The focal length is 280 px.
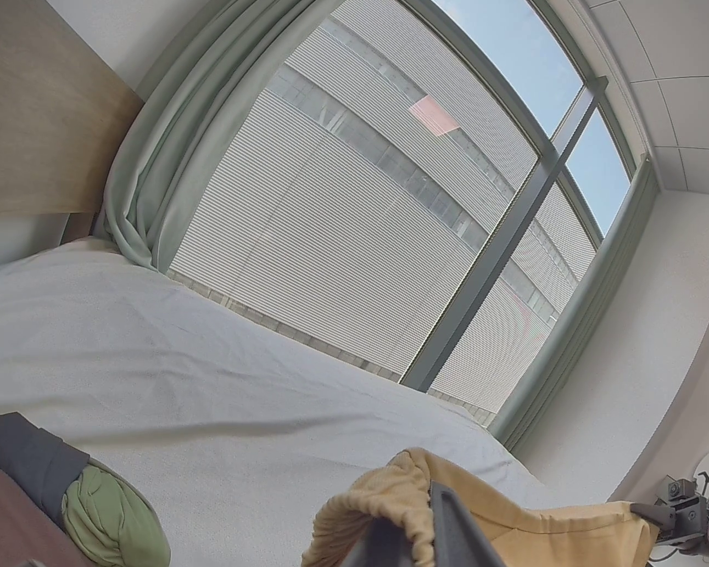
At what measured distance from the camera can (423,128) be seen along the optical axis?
4.133ft

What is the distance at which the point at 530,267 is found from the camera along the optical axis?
1.520 m

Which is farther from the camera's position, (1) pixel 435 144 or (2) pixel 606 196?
(2) pixel 606 196

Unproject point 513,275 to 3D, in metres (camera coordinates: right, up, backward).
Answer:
(0.904, 0.071, -1.489)

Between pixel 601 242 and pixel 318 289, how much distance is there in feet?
7.055

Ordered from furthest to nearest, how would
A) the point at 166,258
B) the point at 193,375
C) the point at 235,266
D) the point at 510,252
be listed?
1. the point at 510,252
2. the point at 235,266
3. the point at 166,258
4. the point at 193,375

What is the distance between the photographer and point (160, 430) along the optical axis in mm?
364

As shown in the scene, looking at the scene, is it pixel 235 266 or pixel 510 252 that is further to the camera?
pixel 510 252

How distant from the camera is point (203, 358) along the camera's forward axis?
638mm

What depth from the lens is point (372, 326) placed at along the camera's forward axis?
1.394 meters

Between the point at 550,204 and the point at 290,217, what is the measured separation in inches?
58.57

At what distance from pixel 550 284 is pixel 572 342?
46.4 cm

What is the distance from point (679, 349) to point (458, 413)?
1623 millimetres

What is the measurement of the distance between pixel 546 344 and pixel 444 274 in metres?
0.911

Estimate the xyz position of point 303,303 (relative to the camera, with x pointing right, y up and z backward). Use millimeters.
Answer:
(-225, -83, -1268)

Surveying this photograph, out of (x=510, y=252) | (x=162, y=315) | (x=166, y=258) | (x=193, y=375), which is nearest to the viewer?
(x=193, y=375)

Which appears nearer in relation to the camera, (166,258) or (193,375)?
(193,375)

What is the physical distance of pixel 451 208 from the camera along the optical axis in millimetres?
1397

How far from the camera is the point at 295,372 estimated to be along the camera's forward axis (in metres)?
0.850

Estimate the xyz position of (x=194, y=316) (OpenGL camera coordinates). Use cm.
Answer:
(-48.3, -8.4, -82.2)

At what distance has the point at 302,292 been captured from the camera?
4.129ft

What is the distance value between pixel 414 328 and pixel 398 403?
50.4 centimetres

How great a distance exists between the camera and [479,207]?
1448mm
